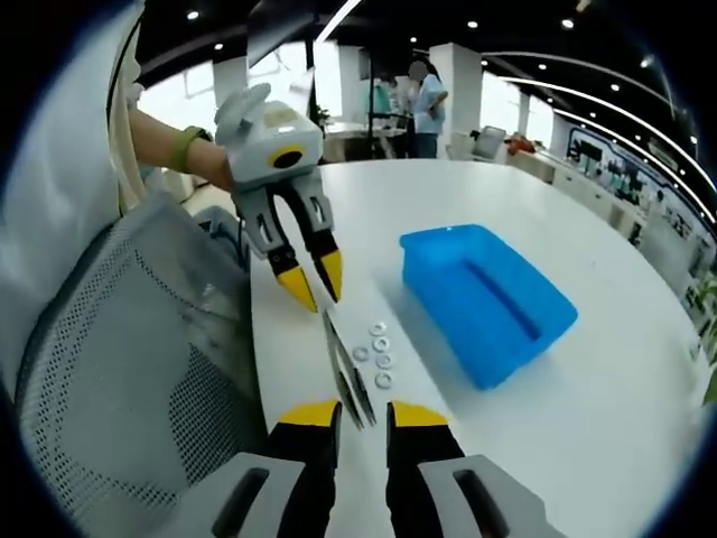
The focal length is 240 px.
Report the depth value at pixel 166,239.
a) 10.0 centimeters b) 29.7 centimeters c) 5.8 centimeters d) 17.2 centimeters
d)

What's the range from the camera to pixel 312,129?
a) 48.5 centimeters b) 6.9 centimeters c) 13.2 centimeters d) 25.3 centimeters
c)

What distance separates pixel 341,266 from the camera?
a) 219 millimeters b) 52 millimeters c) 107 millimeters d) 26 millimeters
a)

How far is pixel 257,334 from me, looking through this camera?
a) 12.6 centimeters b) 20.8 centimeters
b)

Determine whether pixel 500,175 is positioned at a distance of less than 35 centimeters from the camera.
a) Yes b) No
b)

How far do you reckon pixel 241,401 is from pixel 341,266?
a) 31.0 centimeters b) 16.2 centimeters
b)

